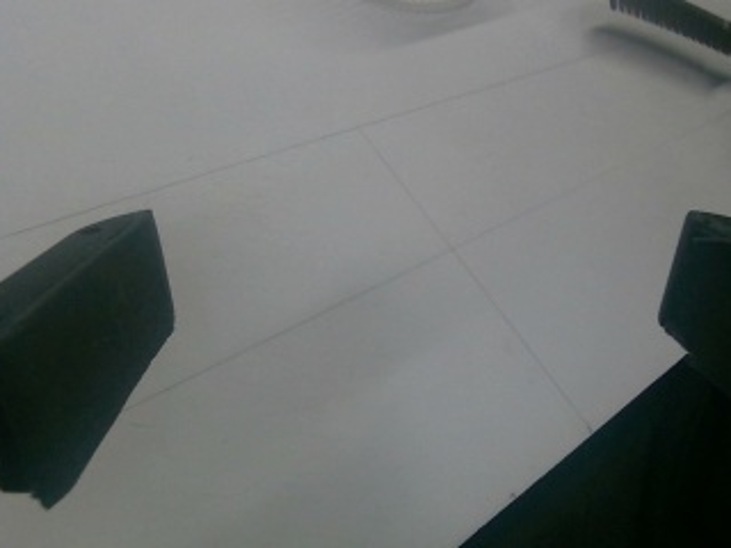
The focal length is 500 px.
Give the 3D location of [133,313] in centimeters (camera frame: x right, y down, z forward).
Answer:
(-3.5, 0.6, 7.7)

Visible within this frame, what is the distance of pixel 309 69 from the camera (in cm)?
30.4

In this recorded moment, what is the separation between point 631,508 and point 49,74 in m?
0.347

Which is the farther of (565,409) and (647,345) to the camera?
(647,345)

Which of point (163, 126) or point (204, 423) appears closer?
point (204, 423)

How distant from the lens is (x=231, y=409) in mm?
194

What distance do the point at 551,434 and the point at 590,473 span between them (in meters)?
0.022

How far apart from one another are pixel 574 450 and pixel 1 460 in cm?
21.0

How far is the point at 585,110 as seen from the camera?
0.336 metres

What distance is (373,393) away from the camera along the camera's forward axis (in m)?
0.208

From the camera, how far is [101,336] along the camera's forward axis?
7.0 cm

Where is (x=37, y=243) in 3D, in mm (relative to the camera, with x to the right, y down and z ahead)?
(-138, -13, 213)

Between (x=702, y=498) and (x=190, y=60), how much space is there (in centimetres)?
34.2

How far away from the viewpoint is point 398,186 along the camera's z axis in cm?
26.9

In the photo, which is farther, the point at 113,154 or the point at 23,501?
the point at 113,154

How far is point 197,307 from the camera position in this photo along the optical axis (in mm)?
213

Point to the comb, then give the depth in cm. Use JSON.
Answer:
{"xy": [688, 21], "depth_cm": 36.3}

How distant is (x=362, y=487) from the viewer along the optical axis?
7.42 inches
